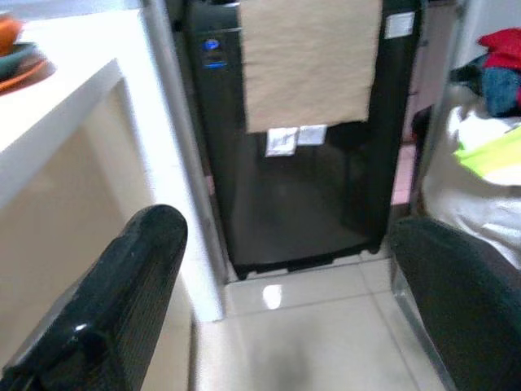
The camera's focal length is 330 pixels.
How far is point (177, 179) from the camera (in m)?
0.712
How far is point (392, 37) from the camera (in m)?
0.723
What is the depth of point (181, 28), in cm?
67.2
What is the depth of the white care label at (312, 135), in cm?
83.1
